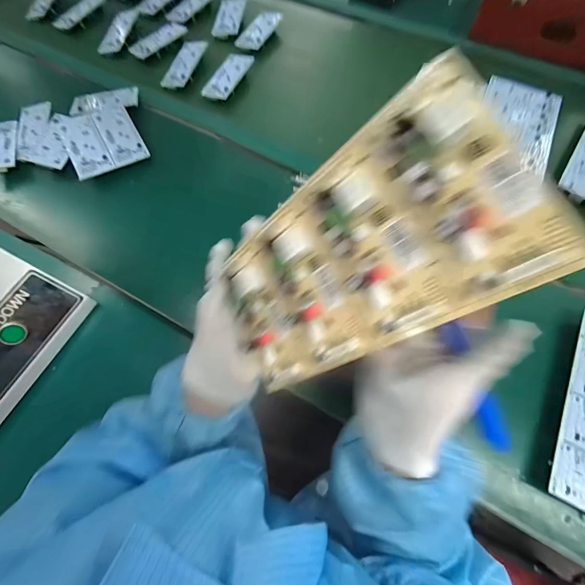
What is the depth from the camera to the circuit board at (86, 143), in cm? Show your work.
Edge pixels: (69, 117), (96, 176)
Real size parallel to the image plane ≈ 10.8 cm
Apparent size = √((96 - 69)² + (176 - 117)²) = 65 px
Focal length ≈ 300 px
Depth = focal length · real size / apparent size = 300 · 10.8 / 65 = 49.8 cm
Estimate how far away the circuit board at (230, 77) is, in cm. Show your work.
Edge pixels: (245, 54), (211, 100)
Real size parallel to the image plane ≈ 10.6 cm
Apparent size = √((245 - 211)² + (100 - 54)²) = 57 px
Depth = focal length · real size / apparent size = 300 · 10.6 / 57 = 55.8 cm
